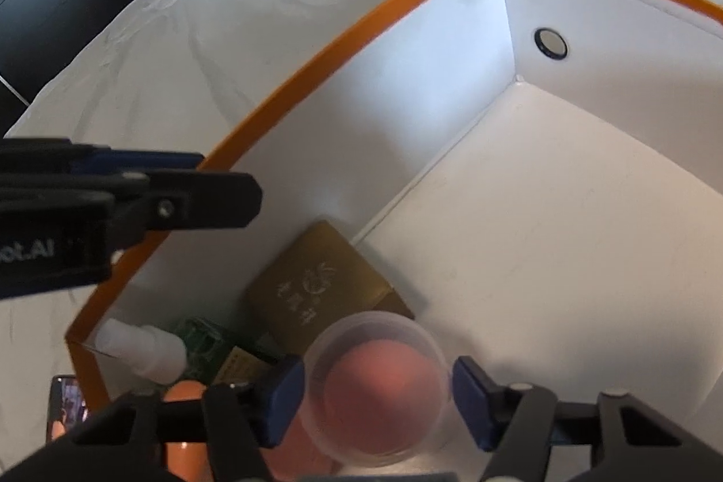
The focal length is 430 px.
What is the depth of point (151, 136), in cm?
40.4
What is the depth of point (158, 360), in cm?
15.4
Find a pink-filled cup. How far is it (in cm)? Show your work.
Pixel: (376, 375)
Endpoints: (376, 311), (376, 466)
Size in the image = 466 - 311 = 155 px
Real size ≈ 5.0 cm
Distance from the camera = focal length * real size / size in the image = 430 * 5.0 / 155 = 13.9 cm
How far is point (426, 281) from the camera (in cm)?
22.9
